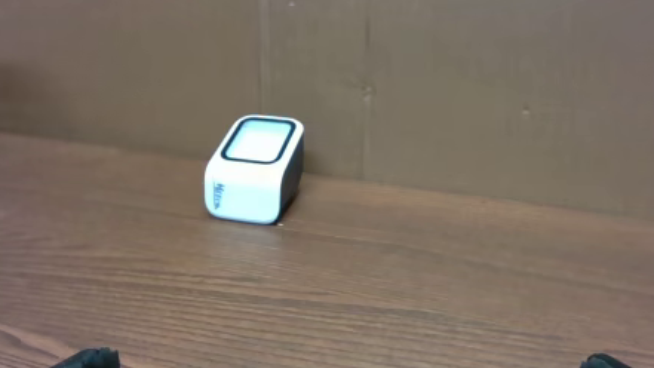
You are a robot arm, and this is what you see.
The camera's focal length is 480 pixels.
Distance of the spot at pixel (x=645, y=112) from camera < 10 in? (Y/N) N
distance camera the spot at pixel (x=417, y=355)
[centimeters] 35.0 cm
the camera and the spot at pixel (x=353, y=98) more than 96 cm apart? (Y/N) N
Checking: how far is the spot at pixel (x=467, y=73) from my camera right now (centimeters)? 55.8 cm
